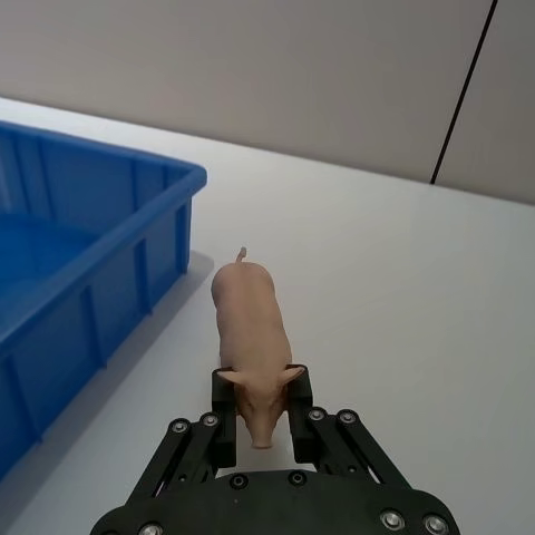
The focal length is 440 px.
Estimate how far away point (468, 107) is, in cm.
42.5
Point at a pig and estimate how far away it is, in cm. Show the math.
Pixel: (255, 348)
Edges: (220, 360), (285, 336)
Size in the image = √((285 − 220)² + (360 − 336)²) = 69 px
True size ≈ 2.7 cm
Distance = focal length × true size ÷ size in the image = 440 × 2.7 ÷ 69 = 17.2 cm
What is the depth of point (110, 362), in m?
0.237
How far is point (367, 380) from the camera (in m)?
0.247
